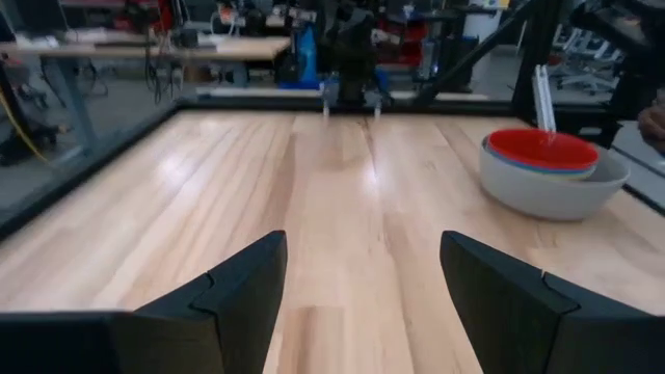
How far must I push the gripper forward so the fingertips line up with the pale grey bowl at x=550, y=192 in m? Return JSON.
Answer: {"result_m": 0.244}
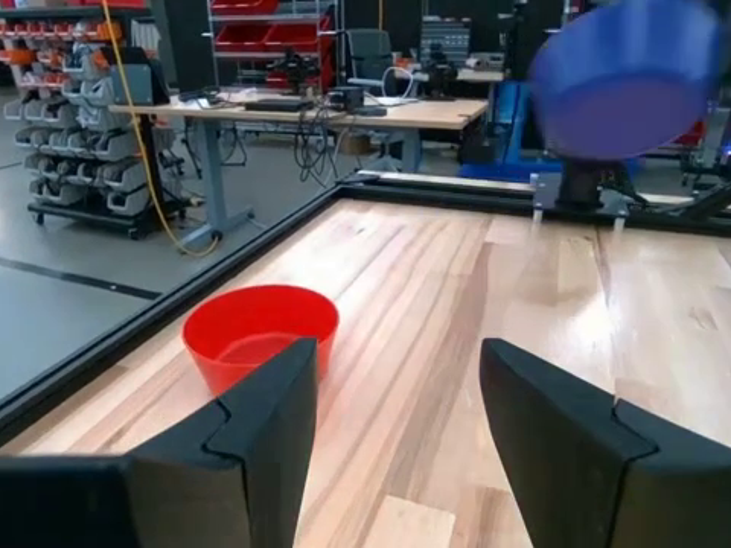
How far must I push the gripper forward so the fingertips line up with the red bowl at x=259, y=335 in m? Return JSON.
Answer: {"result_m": 0.294}
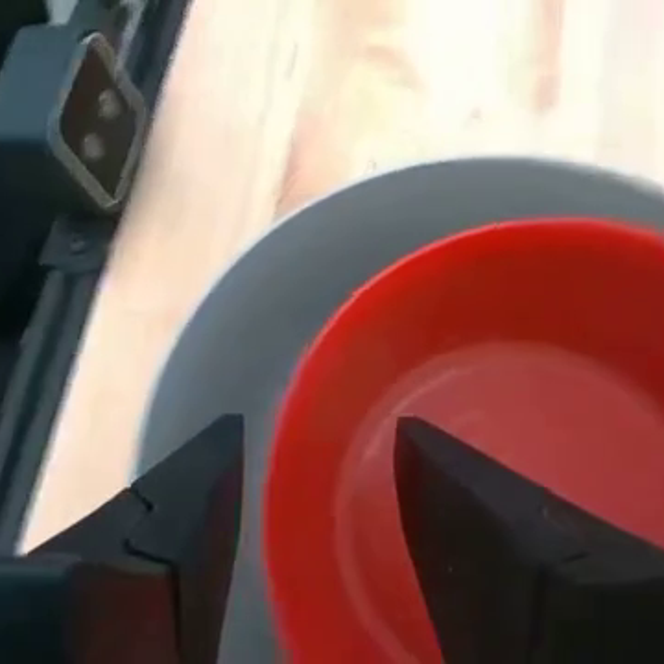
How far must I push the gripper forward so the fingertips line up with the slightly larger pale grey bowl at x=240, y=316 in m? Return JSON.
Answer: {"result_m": 0.045}
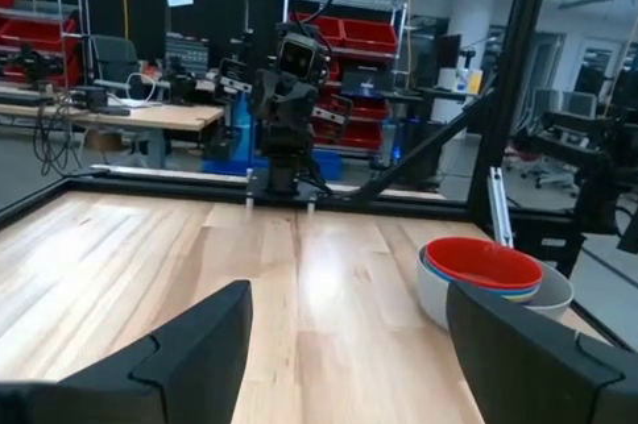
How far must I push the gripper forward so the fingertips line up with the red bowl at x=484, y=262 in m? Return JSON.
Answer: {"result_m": 0.359}
